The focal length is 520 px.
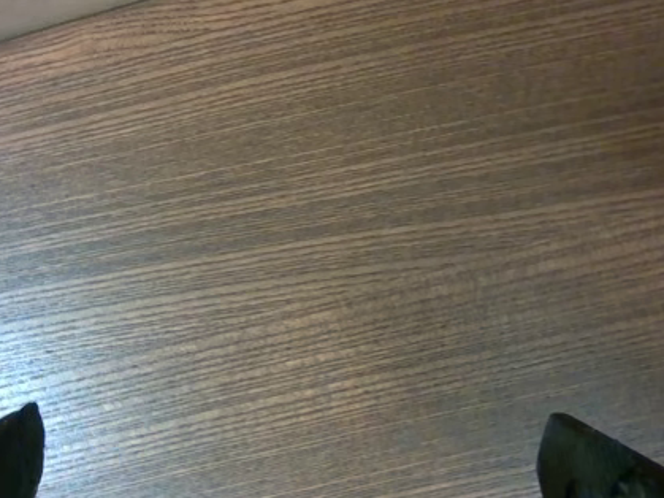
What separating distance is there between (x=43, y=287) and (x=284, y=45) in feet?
0.453

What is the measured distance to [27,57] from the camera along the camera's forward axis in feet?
0.674

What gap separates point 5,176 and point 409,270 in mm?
168

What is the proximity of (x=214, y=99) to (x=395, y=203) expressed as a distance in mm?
84

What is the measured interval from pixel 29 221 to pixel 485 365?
0.188 metres

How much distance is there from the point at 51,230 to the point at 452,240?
159 millimetres

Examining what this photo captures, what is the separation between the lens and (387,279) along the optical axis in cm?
20.1

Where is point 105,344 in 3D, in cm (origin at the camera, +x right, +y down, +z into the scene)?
(-8.9, 3.8, 19.4)

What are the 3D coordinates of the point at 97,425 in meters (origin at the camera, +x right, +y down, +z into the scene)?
(-0.090, 0.068, 0.191)

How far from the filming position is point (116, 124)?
20.4 cm

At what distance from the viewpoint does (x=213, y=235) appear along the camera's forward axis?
20.1 cm

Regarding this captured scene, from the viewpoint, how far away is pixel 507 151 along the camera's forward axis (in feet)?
0.684

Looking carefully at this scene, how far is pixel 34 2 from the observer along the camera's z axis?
0.638 ft

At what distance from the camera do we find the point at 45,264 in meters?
0.197

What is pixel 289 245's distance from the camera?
0.201m

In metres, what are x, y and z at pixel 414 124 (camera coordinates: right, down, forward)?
(0.033, -0.050, 0.208)

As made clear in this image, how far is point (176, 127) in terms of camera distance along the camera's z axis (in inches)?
8.06

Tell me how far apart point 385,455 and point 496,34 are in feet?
0.565
